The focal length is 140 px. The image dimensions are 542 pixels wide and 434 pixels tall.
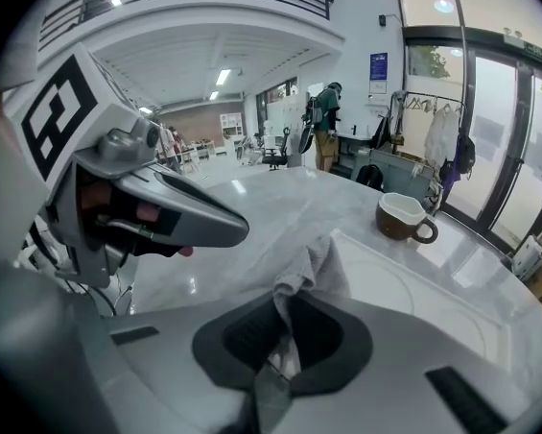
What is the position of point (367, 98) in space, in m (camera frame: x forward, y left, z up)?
(1.578, -1.464, 1.869)

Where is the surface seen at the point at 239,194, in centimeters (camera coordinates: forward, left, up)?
(45.3, 10.0, 7.1)

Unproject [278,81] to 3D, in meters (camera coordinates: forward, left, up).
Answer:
(3.459, -0.131, 4.147)

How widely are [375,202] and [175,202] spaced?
0.444m

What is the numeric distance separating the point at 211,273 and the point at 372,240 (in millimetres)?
299

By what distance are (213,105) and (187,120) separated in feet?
3.964

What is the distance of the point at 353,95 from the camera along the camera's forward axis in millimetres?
1754

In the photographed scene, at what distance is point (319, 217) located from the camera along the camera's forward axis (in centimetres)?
31.7

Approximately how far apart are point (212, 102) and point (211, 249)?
6.932 m

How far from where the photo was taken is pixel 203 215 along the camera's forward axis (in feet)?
0.336

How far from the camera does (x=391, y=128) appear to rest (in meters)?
1.476

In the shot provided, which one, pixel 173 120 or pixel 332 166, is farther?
pixel 173 120

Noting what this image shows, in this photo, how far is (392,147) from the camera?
169.2 centimetres

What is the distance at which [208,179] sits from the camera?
3.792 meters

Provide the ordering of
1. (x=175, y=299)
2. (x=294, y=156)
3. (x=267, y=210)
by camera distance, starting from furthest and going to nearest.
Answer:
(x=294, y=156) → (x=267, y=210) → (x=175, y=299)

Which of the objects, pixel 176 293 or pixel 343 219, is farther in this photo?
pixel 343 219

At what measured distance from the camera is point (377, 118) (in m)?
1.592

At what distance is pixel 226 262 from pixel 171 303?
0.366ft

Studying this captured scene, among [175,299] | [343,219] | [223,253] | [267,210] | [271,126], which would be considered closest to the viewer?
[175,299]

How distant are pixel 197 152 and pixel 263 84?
3727 mm

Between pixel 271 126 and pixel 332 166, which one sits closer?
pixel 332 166

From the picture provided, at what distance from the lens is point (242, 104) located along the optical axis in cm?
520.6

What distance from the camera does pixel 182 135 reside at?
5075 millimetres
